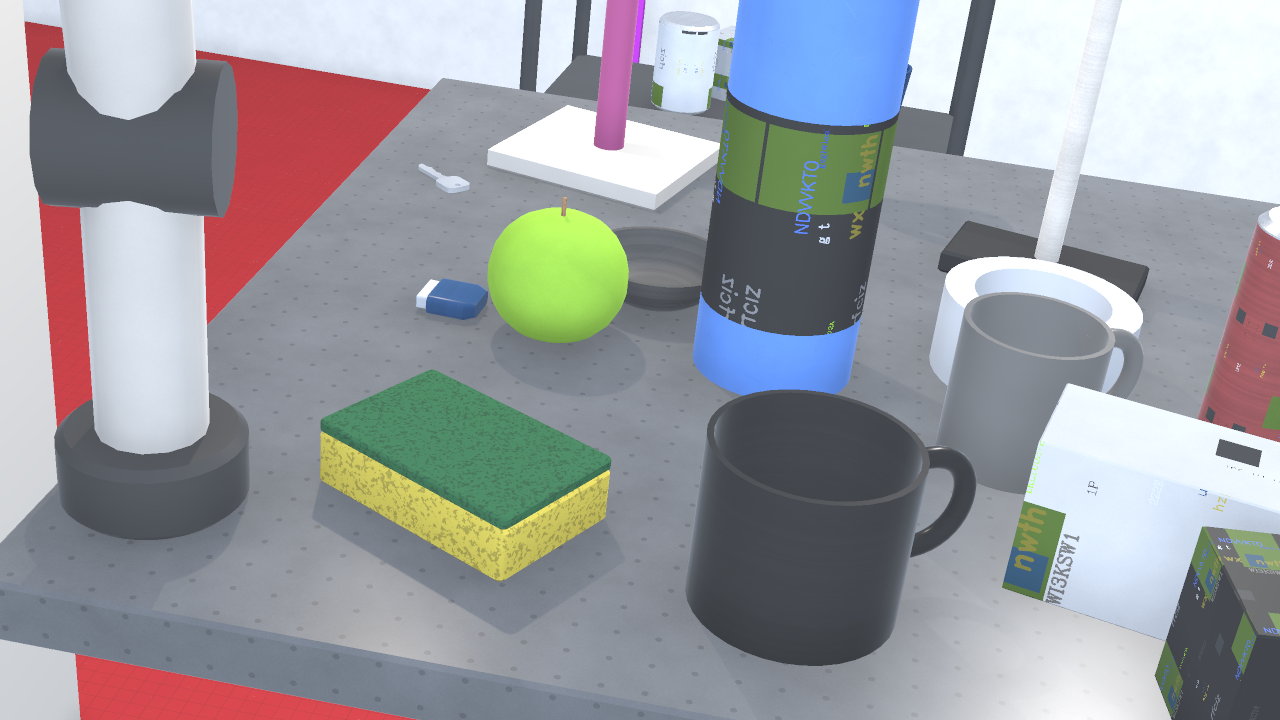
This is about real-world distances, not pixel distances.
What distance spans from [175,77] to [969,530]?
1.340 feet

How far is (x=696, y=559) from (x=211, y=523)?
0.21m

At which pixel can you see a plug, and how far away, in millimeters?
(452, 299), 883 millimeters

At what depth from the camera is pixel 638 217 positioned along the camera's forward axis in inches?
41.15

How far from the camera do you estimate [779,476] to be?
0.70 meters

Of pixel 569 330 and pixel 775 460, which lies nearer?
pixel 775 460

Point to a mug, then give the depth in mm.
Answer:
(1022, 384), 754 mm

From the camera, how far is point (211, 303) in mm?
2528

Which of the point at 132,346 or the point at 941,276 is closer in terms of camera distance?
the point at 132,346

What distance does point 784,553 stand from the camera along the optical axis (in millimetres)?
620

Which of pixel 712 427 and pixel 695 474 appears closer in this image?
pixel 712 427

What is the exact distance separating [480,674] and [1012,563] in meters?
0.24

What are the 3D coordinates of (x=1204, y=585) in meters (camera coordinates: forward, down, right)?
(0.616, 0.088, 0.220)

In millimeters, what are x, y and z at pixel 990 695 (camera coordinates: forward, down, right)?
(638, 135, 141)

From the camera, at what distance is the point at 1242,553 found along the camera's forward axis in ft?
2.00

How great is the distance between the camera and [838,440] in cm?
69.3

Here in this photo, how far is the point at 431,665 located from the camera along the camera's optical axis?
621 mm

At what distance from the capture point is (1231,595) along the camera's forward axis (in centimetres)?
58.9

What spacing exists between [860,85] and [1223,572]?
29.1 cm
